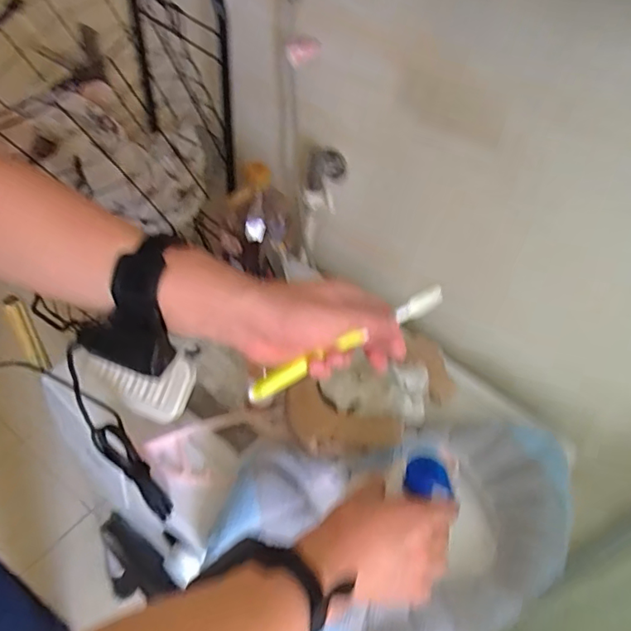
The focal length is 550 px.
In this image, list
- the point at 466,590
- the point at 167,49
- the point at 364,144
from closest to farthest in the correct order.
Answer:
the point at 466,590, the point at 364,144, the point at 167,49

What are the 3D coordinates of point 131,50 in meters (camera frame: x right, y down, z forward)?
(-0.304, -0.436, 0.900)

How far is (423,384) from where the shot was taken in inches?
27.13

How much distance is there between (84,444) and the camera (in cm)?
72.8

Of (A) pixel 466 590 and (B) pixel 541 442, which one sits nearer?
(A) pixel 466 590

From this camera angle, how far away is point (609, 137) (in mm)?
551

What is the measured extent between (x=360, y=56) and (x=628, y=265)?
1.363ft

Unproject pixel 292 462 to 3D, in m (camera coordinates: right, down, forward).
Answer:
(-0.027, 0.175, 0.651)

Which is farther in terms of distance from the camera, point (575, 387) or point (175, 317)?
point (575, 387)

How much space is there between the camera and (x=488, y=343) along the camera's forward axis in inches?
33.59

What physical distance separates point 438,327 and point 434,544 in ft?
1.478

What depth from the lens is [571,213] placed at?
65.8 centimetres

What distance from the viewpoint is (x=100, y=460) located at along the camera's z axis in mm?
733

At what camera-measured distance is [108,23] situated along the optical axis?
34.46 inches

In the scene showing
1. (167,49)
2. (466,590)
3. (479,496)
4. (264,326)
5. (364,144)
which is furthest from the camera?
(167,49)

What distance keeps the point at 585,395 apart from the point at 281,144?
59.8 centimetres

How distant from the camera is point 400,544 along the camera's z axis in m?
0.453

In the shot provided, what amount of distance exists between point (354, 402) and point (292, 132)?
1.350 feet

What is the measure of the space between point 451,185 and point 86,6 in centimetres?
65.5

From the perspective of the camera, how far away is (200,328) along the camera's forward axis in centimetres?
41.2

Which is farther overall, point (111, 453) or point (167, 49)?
point (167, 49)

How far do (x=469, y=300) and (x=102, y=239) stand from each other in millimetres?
565

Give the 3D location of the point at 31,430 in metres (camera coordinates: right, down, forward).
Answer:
(-0.860, 0.348, 1.654)
